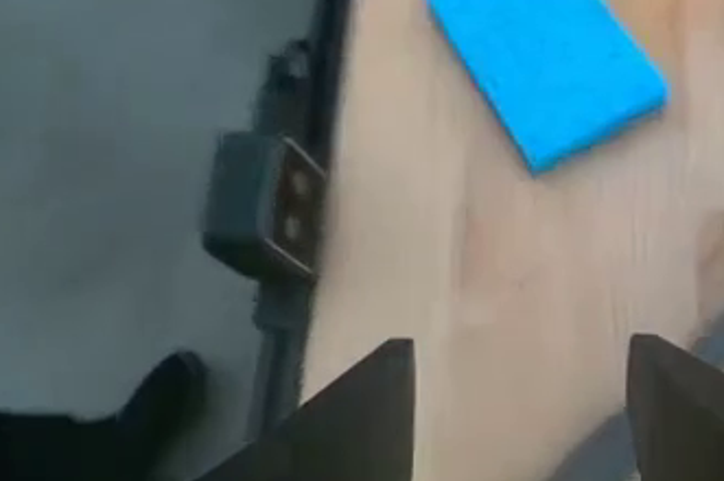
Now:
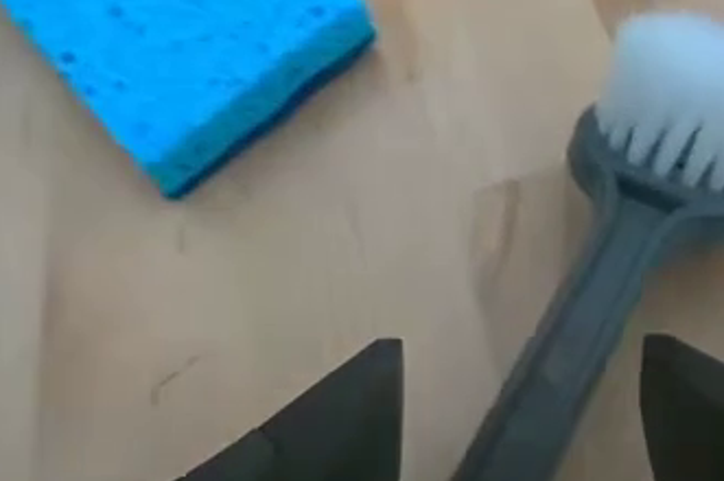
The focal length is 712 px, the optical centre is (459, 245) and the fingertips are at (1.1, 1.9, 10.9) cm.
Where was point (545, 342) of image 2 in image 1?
out of view
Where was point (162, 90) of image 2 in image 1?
[546, 118]
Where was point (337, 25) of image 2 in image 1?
[650, 101]
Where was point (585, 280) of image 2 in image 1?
out of view
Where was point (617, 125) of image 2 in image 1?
out of view
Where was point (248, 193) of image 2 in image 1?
[576, 182]
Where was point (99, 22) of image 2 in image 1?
[510, 62]
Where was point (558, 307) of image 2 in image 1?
out of view
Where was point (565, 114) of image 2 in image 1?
out of view
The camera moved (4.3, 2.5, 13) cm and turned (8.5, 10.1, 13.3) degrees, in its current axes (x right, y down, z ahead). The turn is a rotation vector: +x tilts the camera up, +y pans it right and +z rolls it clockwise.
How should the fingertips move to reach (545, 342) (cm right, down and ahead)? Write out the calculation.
In image 1: out of view, so can't triangulate
Estimated depth ≈ 11.9 cm
Right of the camera = (x - centre x) · depth / focal length = (545 - 459) · 11.9 / 712 = 1.4 cm
Down from the camera = (y - centre y) · depth / focal length = (342 - 245) · 11.9 / 712 = 1.6 cm
Offset = (right, down, depth) - fingertips = (1.4, 1.6, 11.9) - (1.1, 1.9, 10.9) = (0.3, -0.3, 1.0) cm
Would the fingertips close on that exact spot? maybe
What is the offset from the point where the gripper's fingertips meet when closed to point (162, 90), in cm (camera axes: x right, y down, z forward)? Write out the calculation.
In image 1: (546, 118)
Lens distortion: small
With the camera's turn undone = (546, 118) rotated by (-8.5, -10.1, -13.3) degrees = (402, 223)
Parallax in x = 402 - 162 = 240 px
Pixels from centre = 402 - 459 = -57 px
Depth = (focal length · move right - pixels from centre · move ahead) / parallax = (712 · 4.3 - (-57) · 13) / 240 = (3061.6 - (-741)) / 240 = 3802.6 / 240 = 15.8 cm
Right of the camera = (x - centre x) · depth / focal length = (162 - 459) · 15.8 / 712 = -6.6 cm
Down from the camera = (y - centre y) · depth / focal length = (90 - 245) · 15.8 / 712 = -3.4 cm
Offset = (right, down, depth) - fingertips = (-6.6, -3.4, 15.8) - (1.1, 1.9, 10.9) = (-7.7, -5.3, 4.9) cm
Would the fingertips close on that exact spot? no
